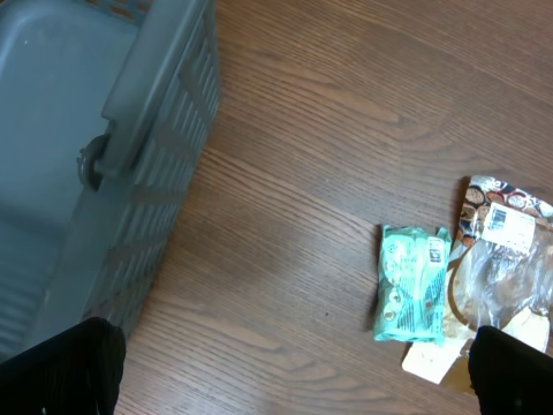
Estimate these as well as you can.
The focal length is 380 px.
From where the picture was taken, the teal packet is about thirty-nine centimetres away.
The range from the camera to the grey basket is thirty-seven centimetres.
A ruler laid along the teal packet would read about twelve centimetres.
